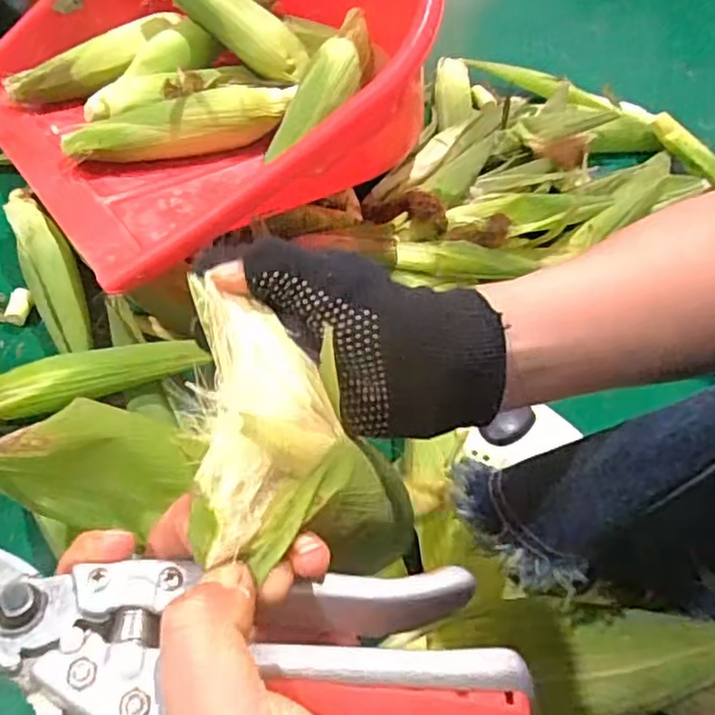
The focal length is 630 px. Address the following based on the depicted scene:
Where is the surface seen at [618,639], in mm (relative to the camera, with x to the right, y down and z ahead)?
(131, 142, 428)

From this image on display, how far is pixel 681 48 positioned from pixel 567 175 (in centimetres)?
48.9

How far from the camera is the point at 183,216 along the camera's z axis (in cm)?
58.9

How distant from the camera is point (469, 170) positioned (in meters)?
0.725

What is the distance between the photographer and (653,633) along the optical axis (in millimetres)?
424

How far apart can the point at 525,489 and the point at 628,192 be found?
48.2 centimetres

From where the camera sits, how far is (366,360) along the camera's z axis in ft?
0.887

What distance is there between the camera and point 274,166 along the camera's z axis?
494mm

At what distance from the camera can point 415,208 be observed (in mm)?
636

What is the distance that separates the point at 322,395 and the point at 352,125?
31.8 cm

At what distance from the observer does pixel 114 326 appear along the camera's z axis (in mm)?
557

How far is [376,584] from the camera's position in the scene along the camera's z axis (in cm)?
21.5

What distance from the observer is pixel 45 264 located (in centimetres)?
53.7

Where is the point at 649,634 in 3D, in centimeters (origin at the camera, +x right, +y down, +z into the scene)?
(14.5, 13.7, 42.4)

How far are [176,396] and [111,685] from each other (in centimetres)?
35.9

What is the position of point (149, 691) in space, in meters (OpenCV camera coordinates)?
(-0.058, 0.085, 0.182)
